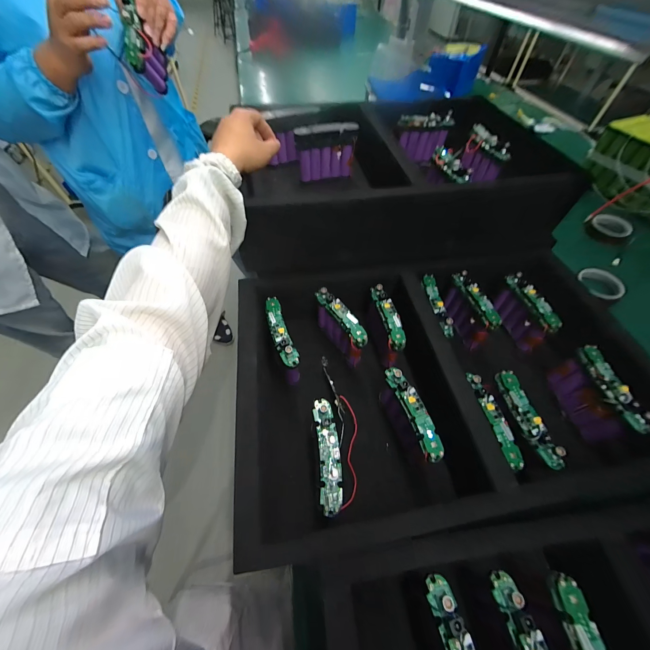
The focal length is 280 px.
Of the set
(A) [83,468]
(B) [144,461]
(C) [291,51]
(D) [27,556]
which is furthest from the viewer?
(C) [291,51]

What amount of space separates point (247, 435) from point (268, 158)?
388 mm

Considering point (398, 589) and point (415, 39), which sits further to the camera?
point (415, 39)

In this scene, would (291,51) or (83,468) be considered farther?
(291,51)

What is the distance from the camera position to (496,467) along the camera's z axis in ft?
0.96

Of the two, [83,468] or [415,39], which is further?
[415,39]

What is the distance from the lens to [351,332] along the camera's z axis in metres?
0.40

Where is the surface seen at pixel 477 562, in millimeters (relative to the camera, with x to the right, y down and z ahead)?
(171, 267, 310)

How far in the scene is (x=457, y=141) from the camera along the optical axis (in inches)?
23.65

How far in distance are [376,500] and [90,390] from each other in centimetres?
36.1

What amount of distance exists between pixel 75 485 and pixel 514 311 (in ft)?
1.89

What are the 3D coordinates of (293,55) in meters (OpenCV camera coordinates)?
(-0.185, -1.577, 1.611)

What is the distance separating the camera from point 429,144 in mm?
592

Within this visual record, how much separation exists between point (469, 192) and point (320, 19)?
2007mm

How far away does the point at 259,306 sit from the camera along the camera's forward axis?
16.04 inches

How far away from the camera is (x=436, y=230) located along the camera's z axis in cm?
45.4

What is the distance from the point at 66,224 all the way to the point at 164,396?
844mm

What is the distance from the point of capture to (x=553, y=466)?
1.017 ft

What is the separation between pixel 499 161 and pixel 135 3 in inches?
26.14

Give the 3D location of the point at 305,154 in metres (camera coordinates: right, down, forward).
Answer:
(-0.038, -0.326, 0.528)

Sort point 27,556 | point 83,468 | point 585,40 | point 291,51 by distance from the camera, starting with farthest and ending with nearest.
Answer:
point 291,51 > point 585,40 > point 83,468 > point 27,556

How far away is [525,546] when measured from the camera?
29.1cm

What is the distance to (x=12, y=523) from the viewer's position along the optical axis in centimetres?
12.6
